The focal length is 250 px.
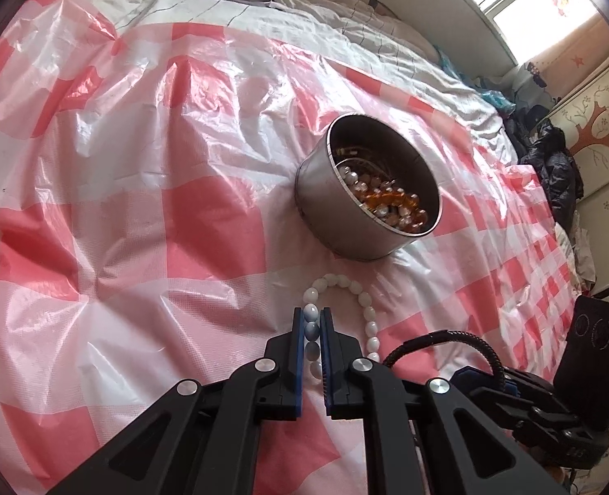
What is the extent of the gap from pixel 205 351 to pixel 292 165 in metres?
0.129

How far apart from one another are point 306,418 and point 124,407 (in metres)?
0.082

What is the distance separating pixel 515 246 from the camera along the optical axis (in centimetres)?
33.5

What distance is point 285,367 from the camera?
0.080 meters

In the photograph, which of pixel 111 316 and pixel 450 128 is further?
pixel 450 128

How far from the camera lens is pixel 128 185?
10.5 centimetres

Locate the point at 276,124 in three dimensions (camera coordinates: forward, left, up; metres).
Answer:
(0.167, 0.020, 0.089)

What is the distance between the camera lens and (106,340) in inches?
3.01

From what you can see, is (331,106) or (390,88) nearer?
(331,106)

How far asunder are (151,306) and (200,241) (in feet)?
0.134

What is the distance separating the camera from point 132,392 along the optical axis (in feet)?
0.229

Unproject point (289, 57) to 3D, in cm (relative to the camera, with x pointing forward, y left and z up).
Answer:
(21.5, 1.7, 20.5)

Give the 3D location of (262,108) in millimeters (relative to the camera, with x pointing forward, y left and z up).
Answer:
(164, 31, 102)

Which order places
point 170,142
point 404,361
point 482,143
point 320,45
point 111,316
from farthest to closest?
1. point 482,143
2. point 320,45
3. point 404,361
4. point 170,142
5. point 111,316

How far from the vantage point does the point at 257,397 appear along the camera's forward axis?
2.59 inches

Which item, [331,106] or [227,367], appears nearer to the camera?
[227,367]

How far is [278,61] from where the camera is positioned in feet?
0.657

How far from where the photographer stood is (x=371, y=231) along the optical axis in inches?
5.54

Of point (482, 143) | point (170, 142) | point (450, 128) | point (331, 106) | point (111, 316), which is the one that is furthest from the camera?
point (482, 143)

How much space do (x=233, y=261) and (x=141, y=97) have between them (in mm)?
119

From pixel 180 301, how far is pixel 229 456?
0.070 meters

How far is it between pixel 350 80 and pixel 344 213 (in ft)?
0.810

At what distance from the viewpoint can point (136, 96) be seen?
10.8 cm
